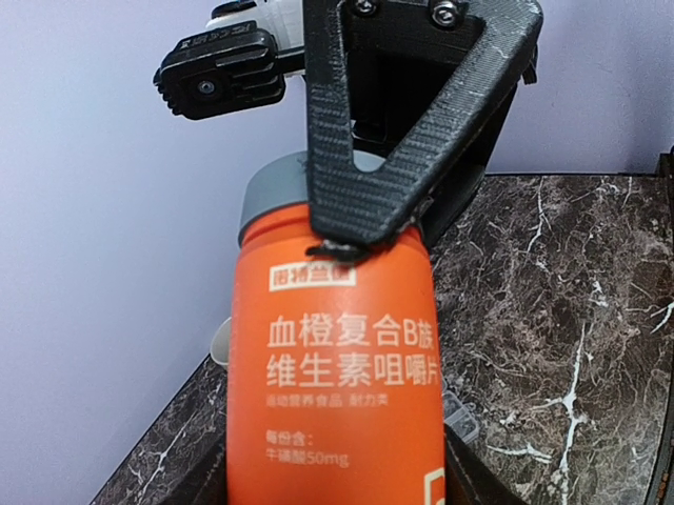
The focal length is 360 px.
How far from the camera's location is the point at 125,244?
0.57m

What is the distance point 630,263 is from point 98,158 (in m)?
0.83

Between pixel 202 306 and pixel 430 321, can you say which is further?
pixel 202 306

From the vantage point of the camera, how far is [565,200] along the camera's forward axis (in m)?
0.51

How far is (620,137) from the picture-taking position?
0.48m

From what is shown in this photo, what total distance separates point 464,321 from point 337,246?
0.43 metres

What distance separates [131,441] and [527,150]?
986mm

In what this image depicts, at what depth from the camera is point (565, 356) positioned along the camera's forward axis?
337mm

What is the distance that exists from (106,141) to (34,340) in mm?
365

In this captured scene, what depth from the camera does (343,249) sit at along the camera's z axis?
73 millimetres

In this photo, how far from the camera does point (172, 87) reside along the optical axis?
5.19 inches

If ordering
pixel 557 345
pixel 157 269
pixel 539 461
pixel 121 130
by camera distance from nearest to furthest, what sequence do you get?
pixel 539 461 → pixel 557 345 → pixel 121 130 → pixel 157 269

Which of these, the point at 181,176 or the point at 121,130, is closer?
the point at 121,130

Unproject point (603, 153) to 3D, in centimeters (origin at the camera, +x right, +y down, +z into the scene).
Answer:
(52.1, -19.2, 52.7)

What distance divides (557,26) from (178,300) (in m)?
0.84

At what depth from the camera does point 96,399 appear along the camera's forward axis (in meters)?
0.53

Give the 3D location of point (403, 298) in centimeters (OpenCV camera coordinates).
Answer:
(1.6, 0.9, 7.4)

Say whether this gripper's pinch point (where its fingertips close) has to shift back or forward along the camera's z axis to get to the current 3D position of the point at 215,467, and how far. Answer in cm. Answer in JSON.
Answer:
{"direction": "back", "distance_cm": 1.8}

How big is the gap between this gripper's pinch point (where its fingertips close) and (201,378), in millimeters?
604

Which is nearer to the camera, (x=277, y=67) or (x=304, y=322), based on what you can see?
(x=304, y=322)

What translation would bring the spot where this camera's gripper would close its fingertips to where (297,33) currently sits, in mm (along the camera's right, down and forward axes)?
(-14, -137, 26)

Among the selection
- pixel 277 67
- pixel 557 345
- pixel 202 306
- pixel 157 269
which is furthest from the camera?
pixel 202 306

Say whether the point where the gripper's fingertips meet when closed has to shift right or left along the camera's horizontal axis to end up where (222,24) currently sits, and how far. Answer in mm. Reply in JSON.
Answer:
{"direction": "left", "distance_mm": 46}

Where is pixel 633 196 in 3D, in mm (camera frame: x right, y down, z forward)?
(484, -92, 427)

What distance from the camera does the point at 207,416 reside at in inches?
21.11

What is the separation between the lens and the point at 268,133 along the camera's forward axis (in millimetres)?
761

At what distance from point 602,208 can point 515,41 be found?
0.54 metres
